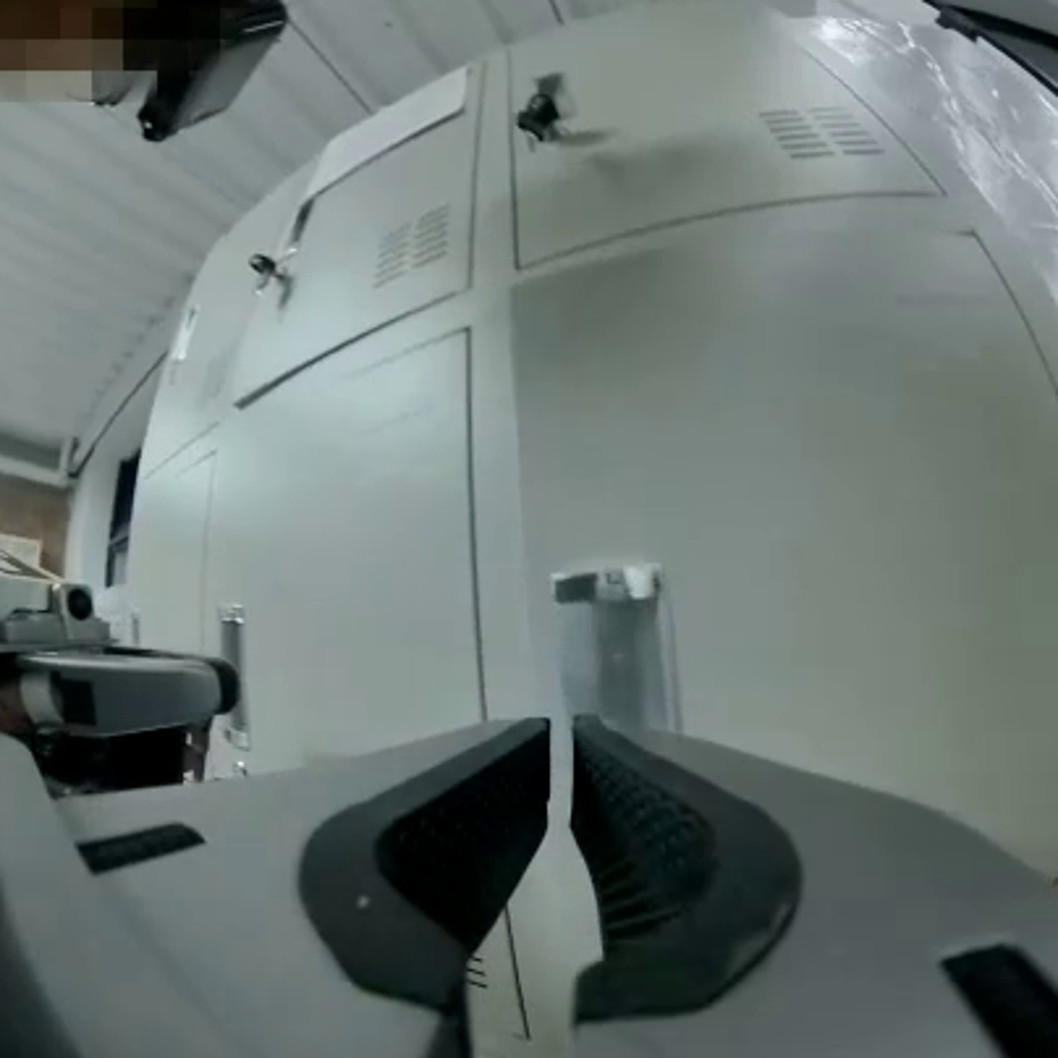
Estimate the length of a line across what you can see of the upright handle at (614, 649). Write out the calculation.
Physical span ≈ 4.4 cm
Edge pixels: (561, 655), (671, 643)
Apparent span = √((671 - 561)² + (655 - 643)²) = 111 px
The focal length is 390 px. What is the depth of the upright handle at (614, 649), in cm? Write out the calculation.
Depth = focal length · physical span / apparent span = 390 · 4.4 / 111 = 15.5 cm
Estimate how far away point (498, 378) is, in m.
0.193
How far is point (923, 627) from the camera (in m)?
0.115
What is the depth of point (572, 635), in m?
0.159
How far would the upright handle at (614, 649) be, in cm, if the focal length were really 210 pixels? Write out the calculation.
Depth = focal length · physical span / apparent span = 210 · 4.4 / 111 = 8.3 cm
